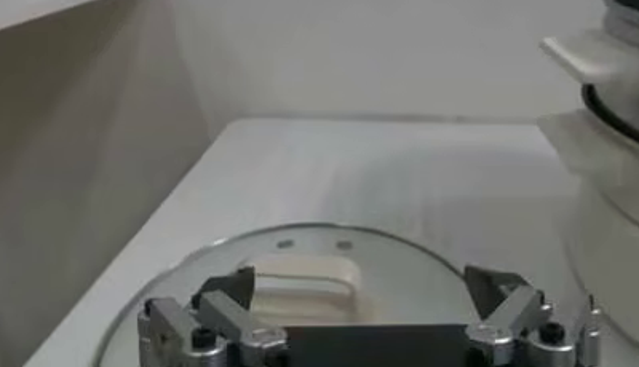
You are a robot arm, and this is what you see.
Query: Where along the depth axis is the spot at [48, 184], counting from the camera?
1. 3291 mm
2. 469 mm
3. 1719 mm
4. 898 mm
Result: 4.
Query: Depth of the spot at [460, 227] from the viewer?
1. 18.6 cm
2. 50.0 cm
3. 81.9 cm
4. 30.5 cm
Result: 2.
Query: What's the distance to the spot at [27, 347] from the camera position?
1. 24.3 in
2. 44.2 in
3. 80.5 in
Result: 2.
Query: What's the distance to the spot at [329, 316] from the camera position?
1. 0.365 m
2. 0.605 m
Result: 1.
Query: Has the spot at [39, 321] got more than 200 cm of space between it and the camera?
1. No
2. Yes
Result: 1.
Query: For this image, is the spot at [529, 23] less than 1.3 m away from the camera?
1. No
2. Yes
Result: 2.
